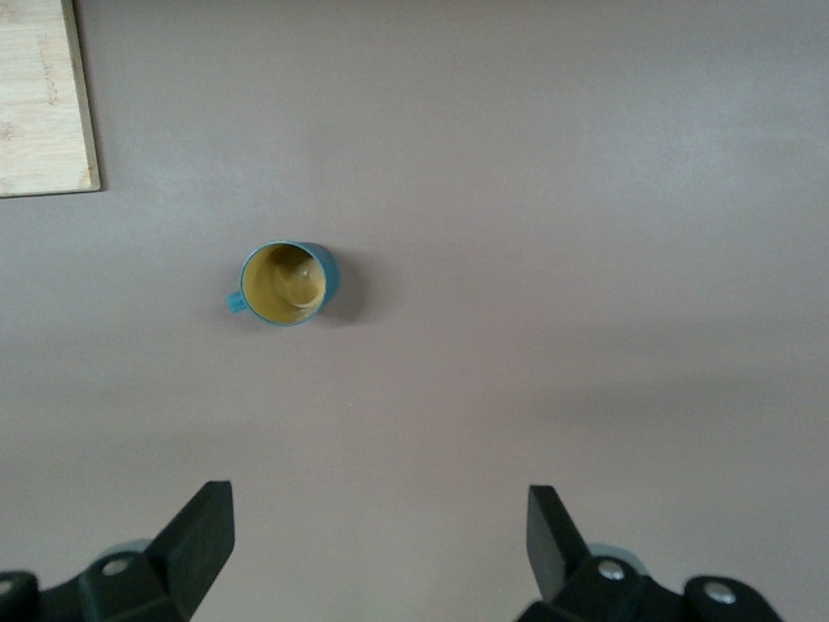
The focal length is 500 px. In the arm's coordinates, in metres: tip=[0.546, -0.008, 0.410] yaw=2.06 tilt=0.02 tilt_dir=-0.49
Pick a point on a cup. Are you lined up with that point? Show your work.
Cup: pixel (289, 279)
Going straight down, the gripper lands at: (411, 318)
Offset right in the image ≈ -0.138 m
Offset up in the image ≈ 0.047 m
Image right, in the arm's axes = (cos(yaw), sin(yaw)) = (cos(2.06), sin(2.06)) = (-0.470, 0.883)
Image up, in the arm's axes = (-sin(yaw), cos(yaw)) = (-0.883, -0.470)
Move = offset right · image right + offset up · image up = -0.138 · (-0.470, 0.883) + 0.047 · (-0.883, -0.470) = (0.023, -0.144) m
New position = tip + move = (0.546, -0.008) + (0.023, -0.144) = (0.569, -0.152) m
Length of the move = √(0.023² + (-0.144)²) = 0.146 m
Lined up (within 0.02 m)? 0.146 ≥ 0.02, so no
